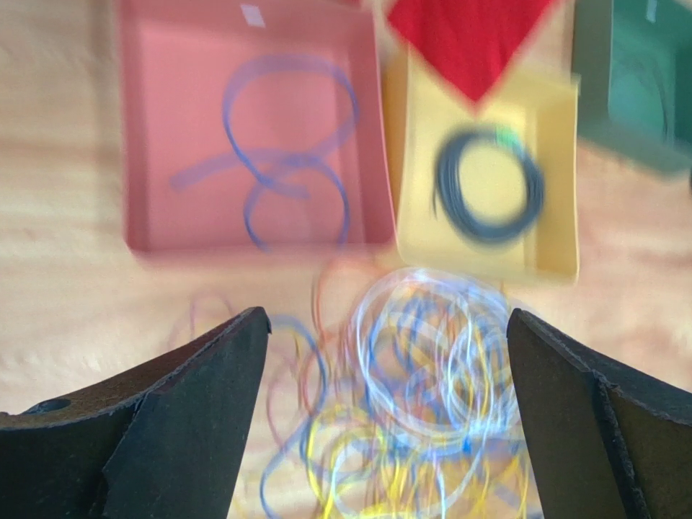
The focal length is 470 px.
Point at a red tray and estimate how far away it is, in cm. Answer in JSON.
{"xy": [154, 130], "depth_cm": 35.0}
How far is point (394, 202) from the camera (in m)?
0.368
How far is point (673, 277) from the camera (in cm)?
56.9
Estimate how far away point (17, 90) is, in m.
0.319
